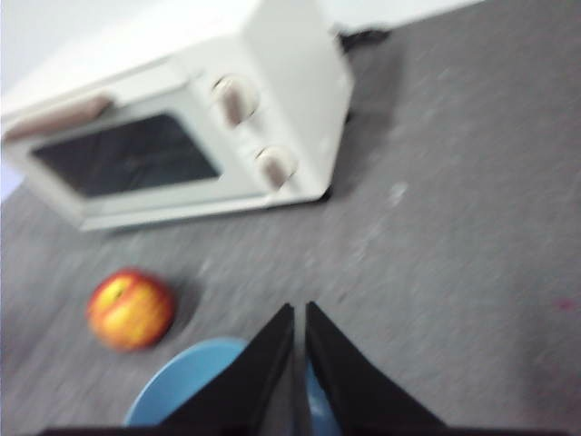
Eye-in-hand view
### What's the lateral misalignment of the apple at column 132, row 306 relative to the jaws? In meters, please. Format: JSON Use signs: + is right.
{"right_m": -0.15}

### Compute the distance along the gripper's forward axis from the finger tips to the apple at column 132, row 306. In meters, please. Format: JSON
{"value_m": 0.20}

